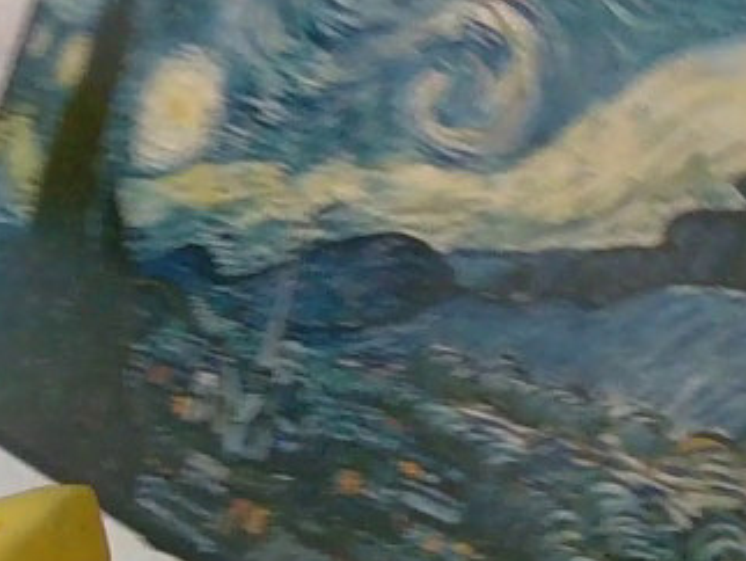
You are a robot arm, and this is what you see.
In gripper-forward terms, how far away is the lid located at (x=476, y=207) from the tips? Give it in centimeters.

7.4 centimeters

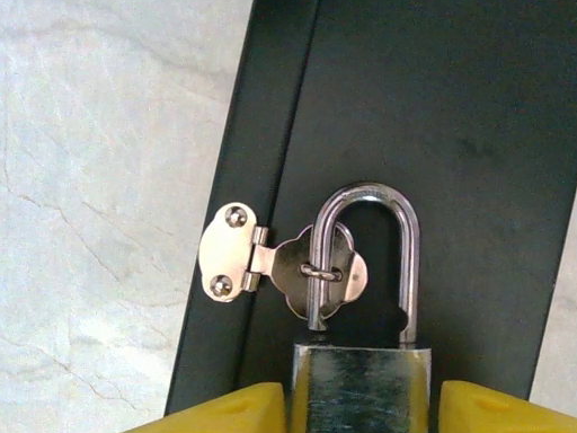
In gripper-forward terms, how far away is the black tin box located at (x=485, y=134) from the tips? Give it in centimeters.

4.5 centimeters

